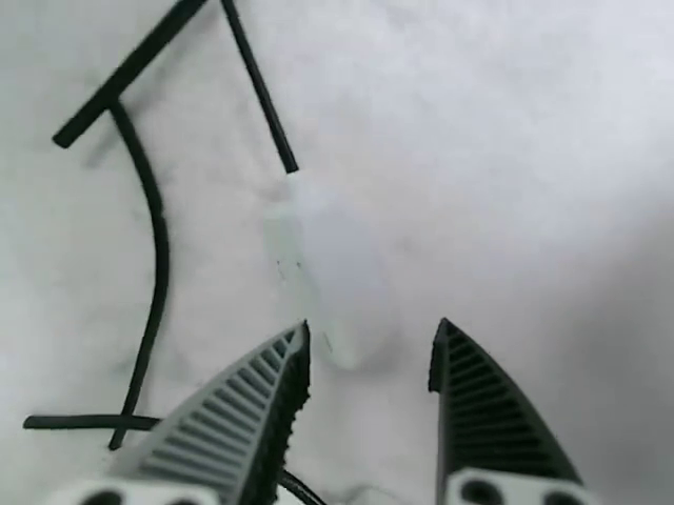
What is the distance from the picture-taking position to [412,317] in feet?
0.519

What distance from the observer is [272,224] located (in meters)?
0.153

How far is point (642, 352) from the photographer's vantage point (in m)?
0.155

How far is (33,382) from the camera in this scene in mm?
178

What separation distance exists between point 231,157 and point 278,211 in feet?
0.073

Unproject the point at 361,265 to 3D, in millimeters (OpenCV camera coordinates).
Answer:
(8, 4, 154)

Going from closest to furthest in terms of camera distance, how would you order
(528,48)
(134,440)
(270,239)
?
(528,48), (270,239), (134,440)

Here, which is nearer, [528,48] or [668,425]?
[528,48]

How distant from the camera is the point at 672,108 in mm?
133

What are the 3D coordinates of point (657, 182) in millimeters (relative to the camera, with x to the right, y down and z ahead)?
(93, -21, 139)

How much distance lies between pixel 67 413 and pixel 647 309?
0.207 metres

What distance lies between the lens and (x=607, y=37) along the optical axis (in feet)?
0.423

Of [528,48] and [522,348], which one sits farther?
[522,348]

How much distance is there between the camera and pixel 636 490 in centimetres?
17.0

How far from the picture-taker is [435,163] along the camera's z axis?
0.143 meters

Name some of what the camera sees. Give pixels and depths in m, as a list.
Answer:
- pale plug [332,280]: 0.157 m

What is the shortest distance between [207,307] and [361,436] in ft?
0.237

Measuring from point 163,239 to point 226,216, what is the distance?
2.2 cm
